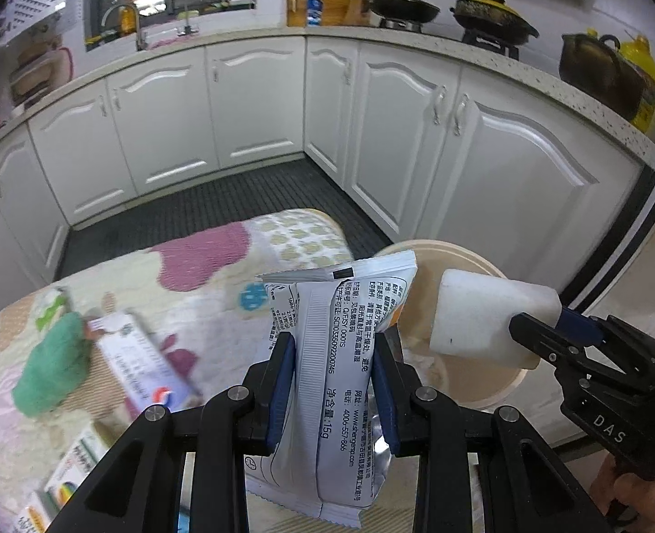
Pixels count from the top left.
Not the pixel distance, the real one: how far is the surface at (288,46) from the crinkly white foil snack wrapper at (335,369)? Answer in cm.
I'd say 139.8cm.
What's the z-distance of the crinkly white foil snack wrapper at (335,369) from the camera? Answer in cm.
Around 10.4cm.
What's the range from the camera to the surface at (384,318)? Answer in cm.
About 11.5cm.
